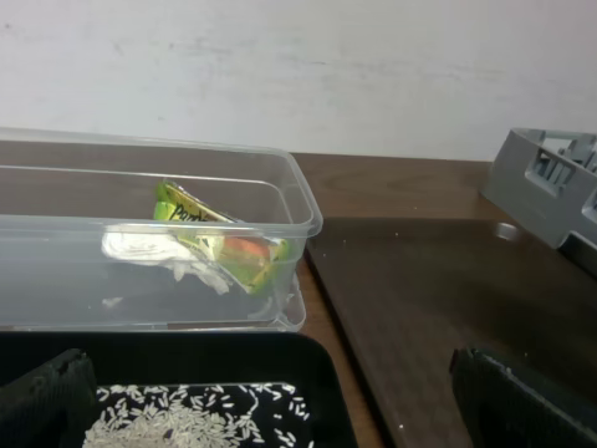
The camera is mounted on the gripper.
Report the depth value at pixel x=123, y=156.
337 mm
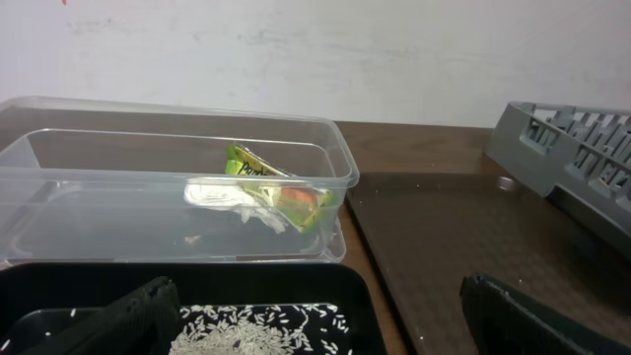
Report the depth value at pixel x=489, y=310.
76 mm
